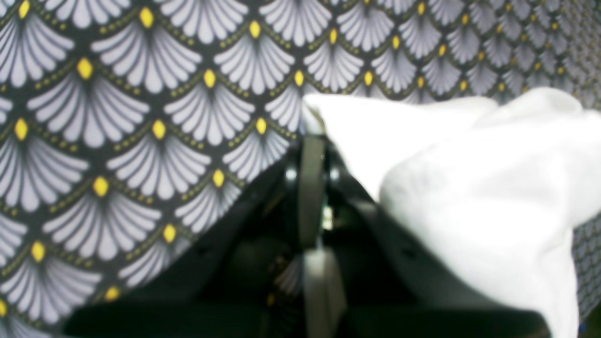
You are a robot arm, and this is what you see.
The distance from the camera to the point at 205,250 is 63 millimeters.
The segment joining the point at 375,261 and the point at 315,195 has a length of 39 millimeters.
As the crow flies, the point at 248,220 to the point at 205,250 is 15 millimeters.
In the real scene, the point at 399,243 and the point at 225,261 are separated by 44 millimeters, point to point.
